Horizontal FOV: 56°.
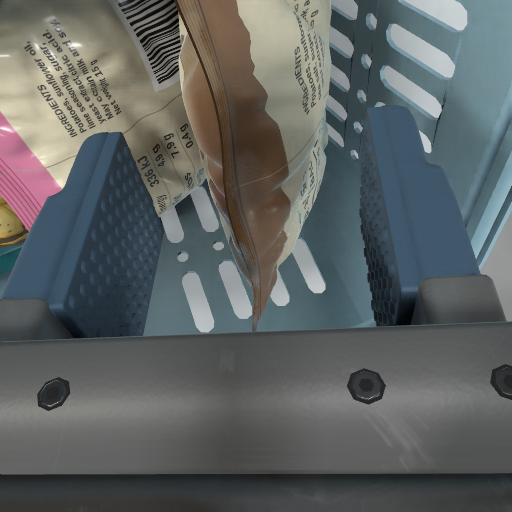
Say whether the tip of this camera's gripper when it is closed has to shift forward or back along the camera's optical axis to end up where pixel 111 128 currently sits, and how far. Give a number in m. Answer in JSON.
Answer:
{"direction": "forward", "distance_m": 0.029}

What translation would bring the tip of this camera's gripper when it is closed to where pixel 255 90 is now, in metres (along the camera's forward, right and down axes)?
(-0.025, 0.001, -0.015)

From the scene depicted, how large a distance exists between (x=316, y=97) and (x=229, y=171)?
36mm

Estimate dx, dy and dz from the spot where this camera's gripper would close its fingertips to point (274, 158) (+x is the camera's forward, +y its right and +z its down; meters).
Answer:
(-0.011, 0.006, -0.003)

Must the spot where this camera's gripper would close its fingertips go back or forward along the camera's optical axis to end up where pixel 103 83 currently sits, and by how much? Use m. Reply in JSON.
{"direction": "forward", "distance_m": 0.020}

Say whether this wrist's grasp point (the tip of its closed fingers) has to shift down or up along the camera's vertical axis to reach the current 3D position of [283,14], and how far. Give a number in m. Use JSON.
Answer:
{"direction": "up", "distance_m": 0.031}

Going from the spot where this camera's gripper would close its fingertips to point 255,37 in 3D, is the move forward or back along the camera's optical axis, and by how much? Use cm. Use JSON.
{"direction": "back", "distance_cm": 3.0}

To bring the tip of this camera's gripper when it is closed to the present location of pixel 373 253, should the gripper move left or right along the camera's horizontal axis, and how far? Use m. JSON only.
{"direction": "right", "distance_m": 0.028}

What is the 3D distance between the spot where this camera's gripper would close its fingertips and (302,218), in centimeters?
3.3

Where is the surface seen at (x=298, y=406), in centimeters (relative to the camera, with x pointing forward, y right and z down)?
(6.2, 0.5, 1.9)

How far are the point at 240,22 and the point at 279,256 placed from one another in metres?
0.071

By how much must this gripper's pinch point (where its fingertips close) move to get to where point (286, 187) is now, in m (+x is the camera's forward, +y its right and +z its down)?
(0.002, 0.010, 0.002)

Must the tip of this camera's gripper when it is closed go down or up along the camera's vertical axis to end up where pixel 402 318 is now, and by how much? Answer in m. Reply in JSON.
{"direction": "down", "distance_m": 0.033}

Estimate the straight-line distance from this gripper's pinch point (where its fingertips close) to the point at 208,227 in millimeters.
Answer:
162

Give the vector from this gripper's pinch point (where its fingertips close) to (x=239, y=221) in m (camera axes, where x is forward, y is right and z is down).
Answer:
(-0.004, -0.003, 0.012)

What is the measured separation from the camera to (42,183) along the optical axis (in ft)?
0.542

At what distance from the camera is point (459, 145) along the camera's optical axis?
0.484 ft

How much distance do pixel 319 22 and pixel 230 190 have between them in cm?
5.2

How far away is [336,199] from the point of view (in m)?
0.222

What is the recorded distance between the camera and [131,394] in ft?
0.216
